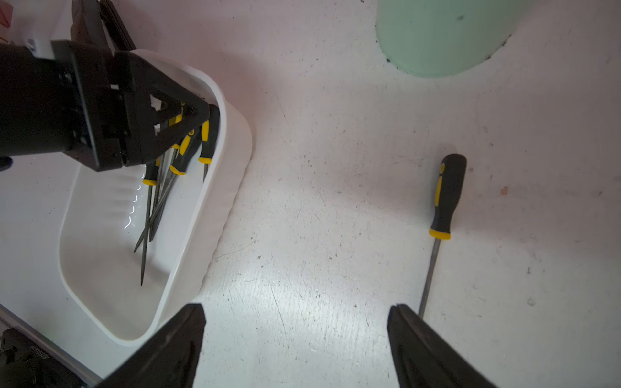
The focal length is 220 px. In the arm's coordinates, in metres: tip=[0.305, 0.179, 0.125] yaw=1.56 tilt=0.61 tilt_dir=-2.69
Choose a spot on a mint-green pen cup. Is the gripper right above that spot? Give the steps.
Mint-green pen cup: pixel (436, 37)
Spot straight below the gripper: (340, 260)
Offset right in the picture ≈ 0.073 m
Offset up in the picture ≈ 0.152 m
Picture right, in the arm's axes = (cos(yaw), sin(yaw)) = (cos(1.56), sin(1.56)) = (0.011, 1.000)
Picture up, in the arm's axes = (-sin(yaw), cos(yaw)) = (-1.000, 0.011)
Move = offset right · picture right + offset up · picture up = 0.073 · (0.011, 1.000) + 0.152 · (-1.000, 0.011) = (-0.151, 0.075) m
New position = tip + move = (0.305, 0.179) + (-0.151, 0.075) = (0.154, 0.254) m
Length of the move = √((-0.151)² + 0.075²) = 0.169 m
Lined up (within 0.02 m)? 0.169 ≥ 0.02, so no
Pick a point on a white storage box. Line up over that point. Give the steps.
White storage box: pixel (128, 309)
Spot straight below the gripper: (340, 260)
Offset right in the picture ≈ -0.216 m
Offset up in the picture ≈ -0.053 m
Picture right, in the arm's axes = (cos(yaw), sin(yaw)) = (cos(1.56), sin(1.56)) = (0.011, 1.000)
Picture up, in the arm's axes = (-sin(yaw), cos(yaw)) = (-1.000, 0.011)
Move = offset right · picture right + offset up · picture up = -0.216 · (0.011, 1.000) + (-0.053) · (-1.000, 0.011) = (0.051, -0.217) m
New position = tip + move = (0.305, 0.179) + (0.051, -0.217) = (0.356, -0.038) m
Length of the move = √(0.051² + (-0.217)²) = 0.223 m
Lined up to begin with (within 0.02 m)? 0.223 ≥ 0.02, so no
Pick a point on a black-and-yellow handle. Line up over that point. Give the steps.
Black-and-yellow handle: pixel (453, 162)
Spot straight below the gripper: (340, 260)
Offset right in the picture ≈ 0.089 m
Offset up in the picture ≈ 0.079 m
Picture right, in the arm's axes = (cos(yaw), sin(yaw)) = (cos(1.56), sin(1.56)) = (0.011, 1.000)
Picture up, in the arm's axes = (-sin(yaw), cos(yaw)) = (-1.000, 0.011)
Move = offset right · picture right + offset up · picture up = 0.089 · (0.011, 1.000) + 0.079 · (-1.000, 0.011) = (-0.078, 0.090) m
New position = tip + move = (0.305, 0.179) + (-0.078, 0.090) = (0.227, 0.269) m
Length of the move = √((-0.078)² + 0.090²) = 0.119 m
Lined up to begin with (within 0.02 m)? 0.119 ≥ 0.02, so no
